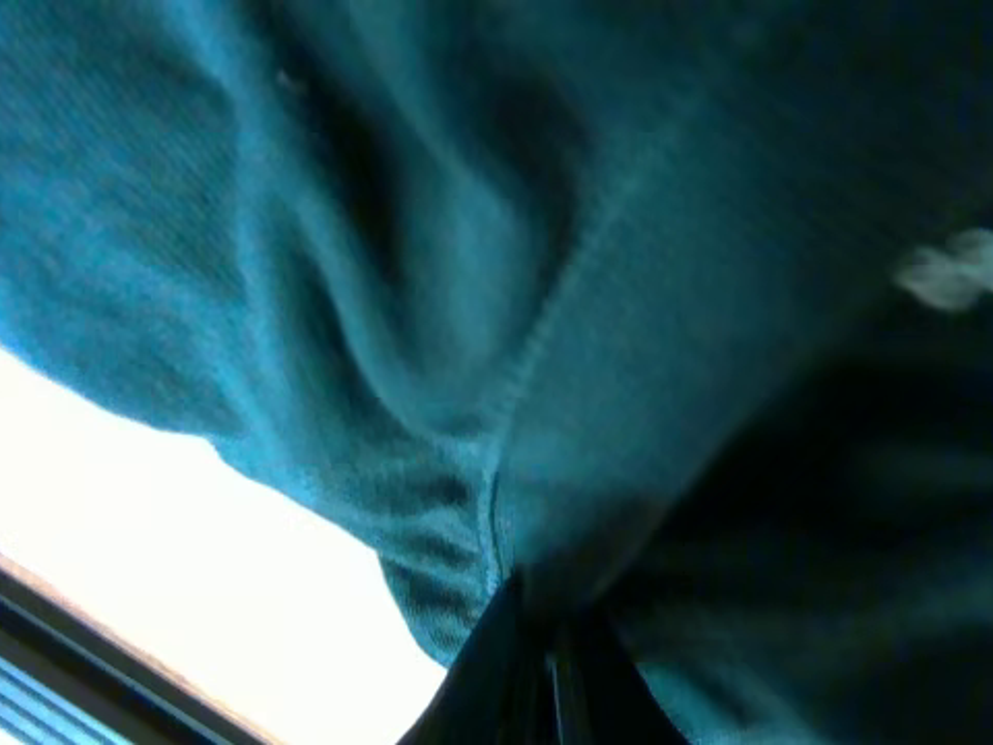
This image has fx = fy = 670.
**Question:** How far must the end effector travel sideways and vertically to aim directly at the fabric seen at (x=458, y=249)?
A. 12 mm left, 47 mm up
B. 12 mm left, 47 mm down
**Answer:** A

